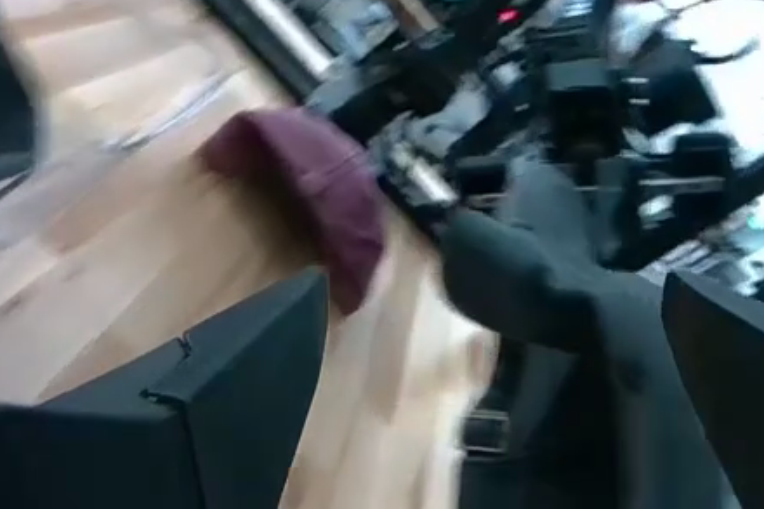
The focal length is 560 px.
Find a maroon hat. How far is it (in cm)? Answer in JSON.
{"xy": [287, 143], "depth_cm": 43.8}
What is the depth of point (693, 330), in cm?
9.6
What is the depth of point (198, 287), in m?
0.40
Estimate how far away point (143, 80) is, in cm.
47.9
